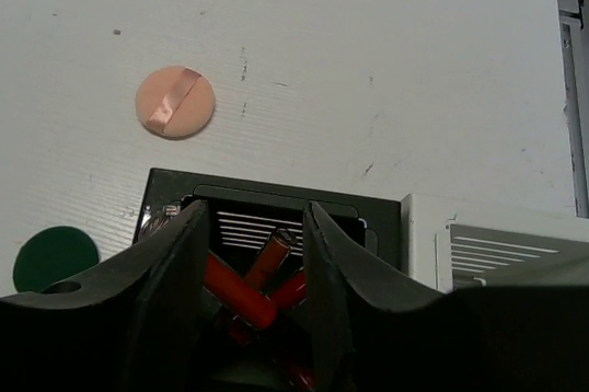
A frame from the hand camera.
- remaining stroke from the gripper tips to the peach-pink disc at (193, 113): 5.9 in
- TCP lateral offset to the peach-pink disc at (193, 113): 2.1 in left
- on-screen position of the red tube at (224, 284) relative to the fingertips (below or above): Below
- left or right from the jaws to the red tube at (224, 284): Left
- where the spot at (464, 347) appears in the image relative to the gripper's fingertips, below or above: Below
